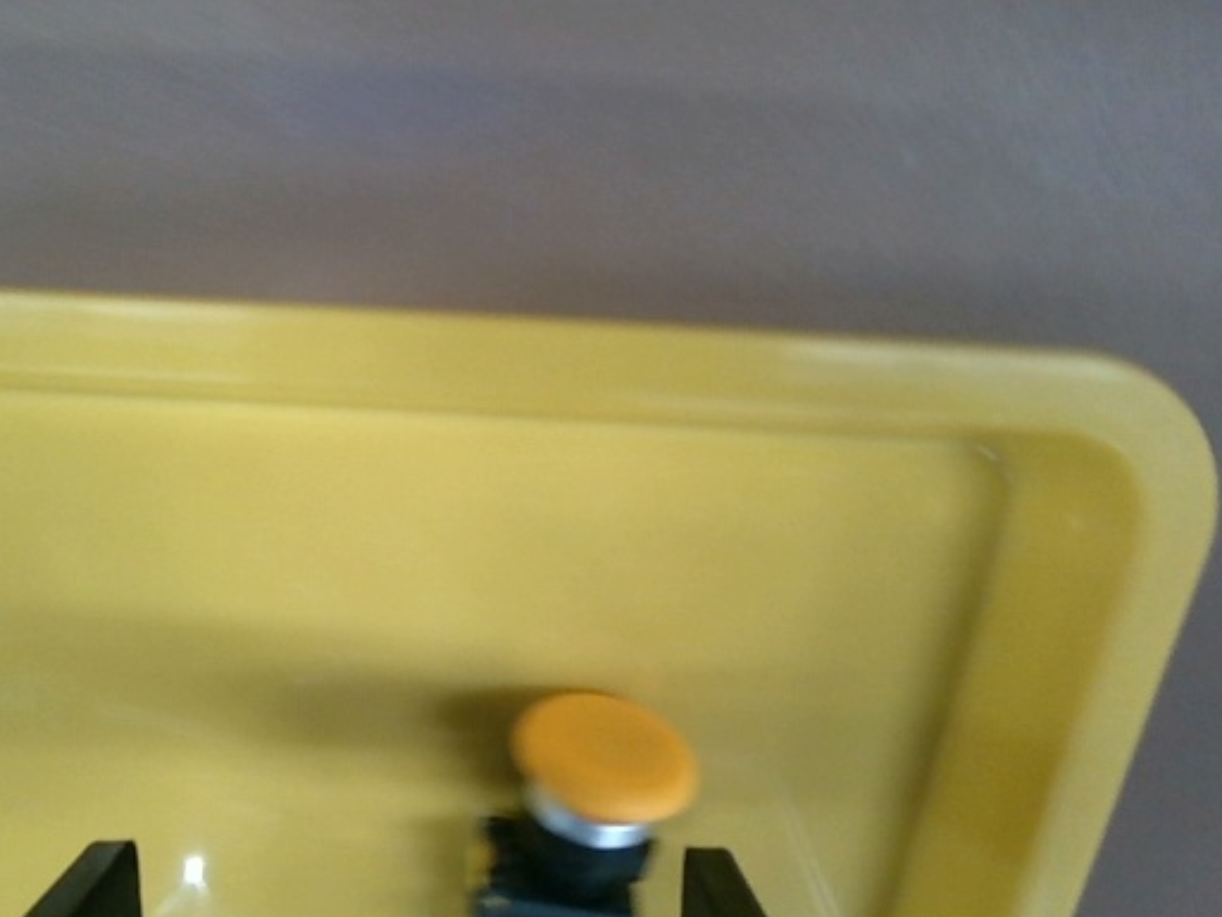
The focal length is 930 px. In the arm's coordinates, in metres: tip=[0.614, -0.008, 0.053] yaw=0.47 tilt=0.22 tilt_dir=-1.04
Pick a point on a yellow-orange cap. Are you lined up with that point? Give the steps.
Yellow-orange cap: pixel (606, 756)
Spot straight below the gripper: (430, 710)
Gap right in the image ≈ 0.038 m
Gap up in the image ≈ 0.000 m
Image right, in the arm's axes = (cos(yaw), sin(yaw)) = (cos(0.47), sin(0.47)) = (0.892, 0.453)
Image up, in the arm's axes = (-sin(yaw), cos(yaw)) = (-0.453, 0.892)
Move = gap right × image right + gap up × image up = 0.038 × (0.892, 0.453) + 0.000 × (-0.453, 0.892) = (0.034, 0.017) m
New position = tip + move = (0.614, -0.008) + (0.034, 0.017) = (0.648, 0.009) m
Distance to move = √(0.034² + 0.017²) = 0.038 m
Lined up (within 0.02 m)? 0.038 ≥ 0.02, so no
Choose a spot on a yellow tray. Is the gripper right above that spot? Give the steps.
Yellow tray: pixel (429, 365)
Spot straight below the gripper: (430, 710)
Gap right in the image ≈ 0.003 m
Gap up in the image ≈ 0.086 m
Image right, in the arm's axes = (cos(yaw), sin(yaw)) = (cos(0.47), sin(0.47)) = (0.892, 0.453)
Image up, in the arm's axes = (-sin(yaw), cos(yaw)) = (-0.453, 0.892)
Move = gap right × image right + gap up × image up = 0.003 × (0.892, 0.453) + 0.086 × (-0.453, 0.892) = (-0.036, 0.078) m
New position = tip + move = (0.614, -0.008) + (-0.036, 0.078) = (0.578, 0.070) m
Distance to move = √((-0.036)² + 0.078²) = 0.086 m
Lined up (within 0.02 m)? 0.086 ≥ 0.02, so no
